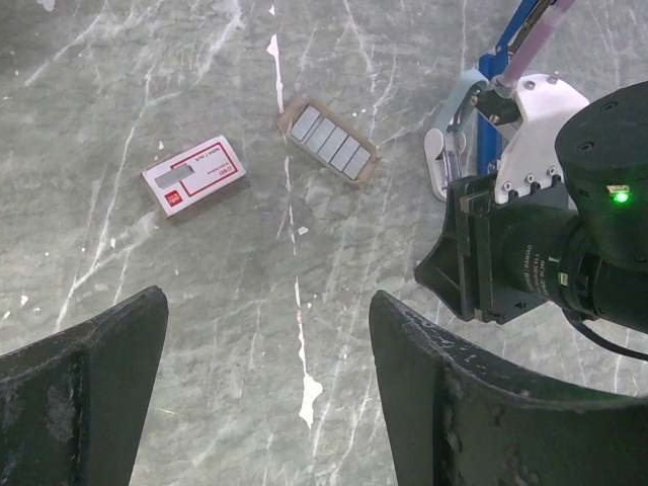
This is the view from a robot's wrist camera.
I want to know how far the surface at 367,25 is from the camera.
42.4 cm
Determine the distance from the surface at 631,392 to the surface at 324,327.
34.2 cm
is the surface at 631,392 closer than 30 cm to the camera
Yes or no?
no
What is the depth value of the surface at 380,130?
40.7 cm
